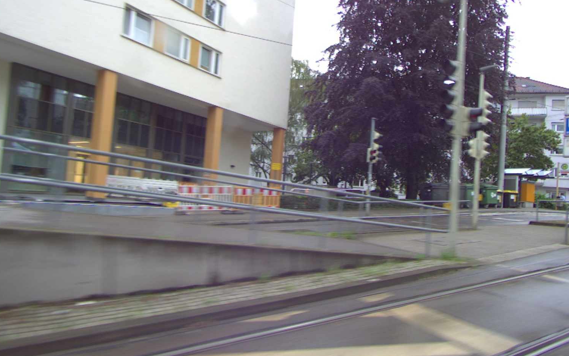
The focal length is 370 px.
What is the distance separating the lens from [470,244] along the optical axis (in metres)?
9.61

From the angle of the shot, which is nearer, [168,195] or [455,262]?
[455,262]

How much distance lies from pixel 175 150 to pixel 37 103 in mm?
7339

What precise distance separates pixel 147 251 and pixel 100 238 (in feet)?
4.12

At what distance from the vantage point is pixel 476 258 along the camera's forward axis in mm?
7848

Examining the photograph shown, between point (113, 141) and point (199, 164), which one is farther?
point (199, 164)

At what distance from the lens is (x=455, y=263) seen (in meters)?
7.31

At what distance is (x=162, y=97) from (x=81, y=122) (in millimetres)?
3895

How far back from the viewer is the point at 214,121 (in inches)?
820

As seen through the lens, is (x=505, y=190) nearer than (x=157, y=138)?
No

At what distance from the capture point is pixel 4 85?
1492 centimetres

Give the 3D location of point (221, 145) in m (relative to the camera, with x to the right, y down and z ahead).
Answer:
(-4.34, -2.18, 25.66)

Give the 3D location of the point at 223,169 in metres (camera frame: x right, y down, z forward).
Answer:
(-4.25, -0.58, 25.96)

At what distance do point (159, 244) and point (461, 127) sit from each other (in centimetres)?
609

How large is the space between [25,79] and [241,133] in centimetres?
1400

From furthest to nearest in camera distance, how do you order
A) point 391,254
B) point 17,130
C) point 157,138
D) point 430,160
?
1. point 430,160
2. point 157,138
3. point 17,130
4. point 391,254

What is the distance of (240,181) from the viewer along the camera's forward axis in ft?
90.0

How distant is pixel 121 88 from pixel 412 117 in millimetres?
16178

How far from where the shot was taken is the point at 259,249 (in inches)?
198

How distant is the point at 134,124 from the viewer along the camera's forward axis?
2178cm

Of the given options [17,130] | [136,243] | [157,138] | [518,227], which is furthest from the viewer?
[157,138]

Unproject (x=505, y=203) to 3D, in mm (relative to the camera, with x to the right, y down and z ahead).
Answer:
(15106, 1665, 25842)

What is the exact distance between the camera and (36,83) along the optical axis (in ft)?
55.8
